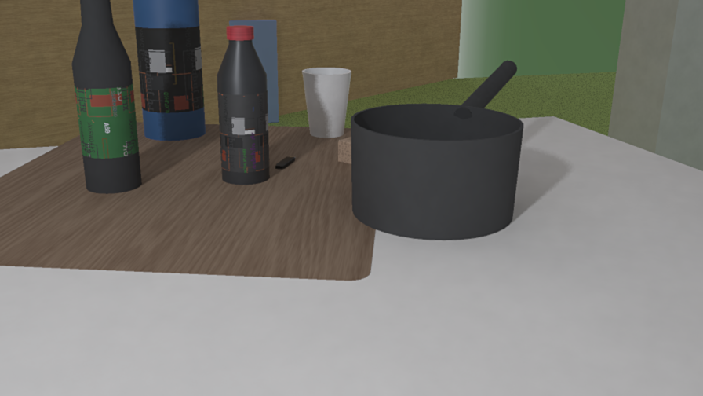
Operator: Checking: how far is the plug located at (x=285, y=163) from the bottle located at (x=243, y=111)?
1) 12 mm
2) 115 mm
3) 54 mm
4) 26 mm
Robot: 2
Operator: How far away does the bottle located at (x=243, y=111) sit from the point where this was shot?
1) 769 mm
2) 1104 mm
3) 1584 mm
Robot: 1
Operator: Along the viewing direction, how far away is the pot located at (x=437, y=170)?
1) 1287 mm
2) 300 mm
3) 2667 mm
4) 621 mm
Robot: 4
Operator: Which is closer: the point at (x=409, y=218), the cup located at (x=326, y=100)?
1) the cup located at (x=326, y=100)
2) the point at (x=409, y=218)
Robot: 2
